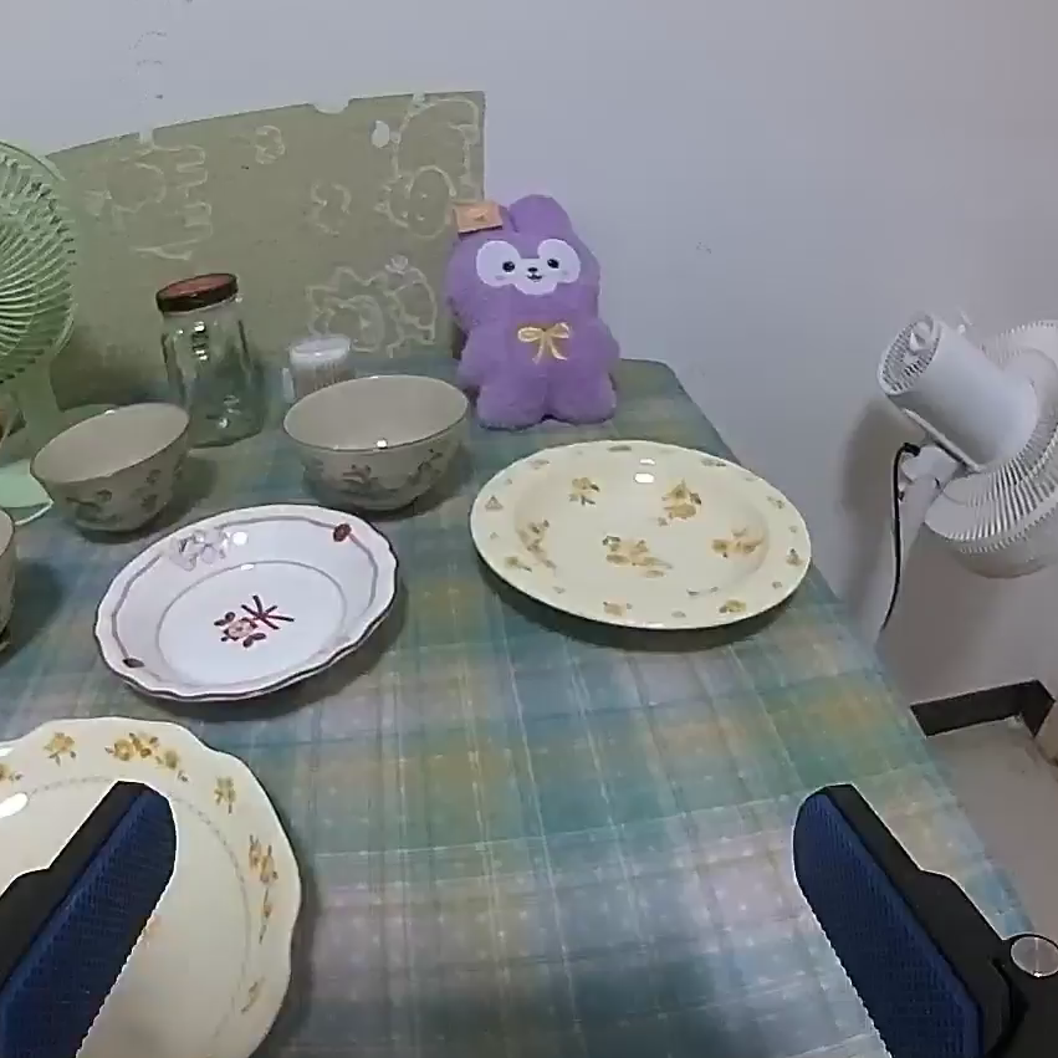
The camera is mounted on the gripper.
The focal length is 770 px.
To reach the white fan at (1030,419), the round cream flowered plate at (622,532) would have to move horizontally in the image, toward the right.
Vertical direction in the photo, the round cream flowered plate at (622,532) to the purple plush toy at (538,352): up.
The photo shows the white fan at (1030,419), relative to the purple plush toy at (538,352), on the right.
